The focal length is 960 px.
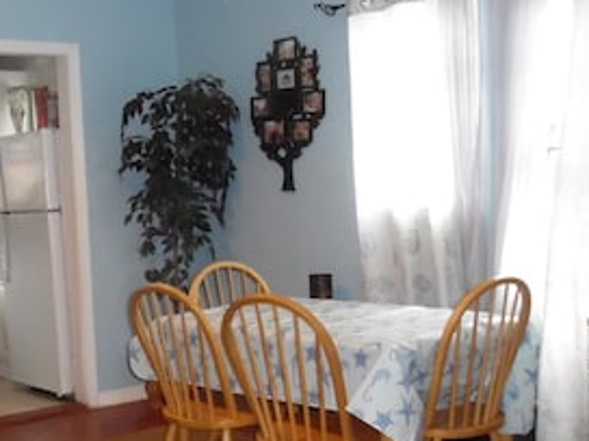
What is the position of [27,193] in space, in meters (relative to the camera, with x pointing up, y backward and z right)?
(0.16, -5.66, -1.60)

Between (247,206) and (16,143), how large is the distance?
1.51m

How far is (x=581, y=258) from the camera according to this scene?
3602 millimetres

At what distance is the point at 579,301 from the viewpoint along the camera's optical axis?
142 inches

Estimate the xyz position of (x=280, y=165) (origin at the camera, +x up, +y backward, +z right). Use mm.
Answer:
(290, -5198, -83)

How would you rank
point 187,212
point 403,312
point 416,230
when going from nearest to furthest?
point 403,312
point 416,230
point 187,212

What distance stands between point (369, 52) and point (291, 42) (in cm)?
63

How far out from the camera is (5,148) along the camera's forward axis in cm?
586

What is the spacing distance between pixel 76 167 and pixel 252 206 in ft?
3.37

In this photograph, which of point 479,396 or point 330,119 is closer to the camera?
point 479,396

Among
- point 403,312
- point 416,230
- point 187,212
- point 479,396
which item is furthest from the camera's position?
point 187,212

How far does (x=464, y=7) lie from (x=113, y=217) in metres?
2.41

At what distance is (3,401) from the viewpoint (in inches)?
223

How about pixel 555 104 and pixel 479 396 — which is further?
pixel 555 104

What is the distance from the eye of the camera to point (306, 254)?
5096mm

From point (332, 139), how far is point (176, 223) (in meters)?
1.02

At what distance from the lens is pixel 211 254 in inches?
224

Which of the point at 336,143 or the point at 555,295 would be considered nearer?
the point at 555,295

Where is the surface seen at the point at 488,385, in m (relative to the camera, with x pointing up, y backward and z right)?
(-0.55, -3.21, 0.63)

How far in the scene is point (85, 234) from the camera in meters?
5.45

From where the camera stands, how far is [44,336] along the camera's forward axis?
5.64m

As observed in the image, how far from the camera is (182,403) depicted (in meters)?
3.42

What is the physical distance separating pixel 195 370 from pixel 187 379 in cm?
7
